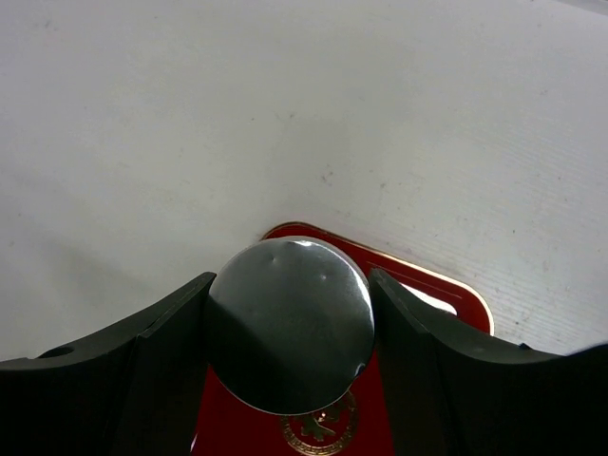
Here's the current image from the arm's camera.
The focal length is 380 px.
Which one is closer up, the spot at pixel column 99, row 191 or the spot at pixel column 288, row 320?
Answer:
The spot at pixel column 288, row 320.
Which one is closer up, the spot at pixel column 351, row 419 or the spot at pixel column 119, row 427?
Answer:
The spot at pixel column 119, row 427.
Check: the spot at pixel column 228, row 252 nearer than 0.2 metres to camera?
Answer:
No.
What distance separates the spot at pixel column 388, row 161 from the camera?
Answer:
Around 0.288 metres.
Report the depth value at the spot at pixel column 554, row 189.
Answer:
Around 0.273 metres.
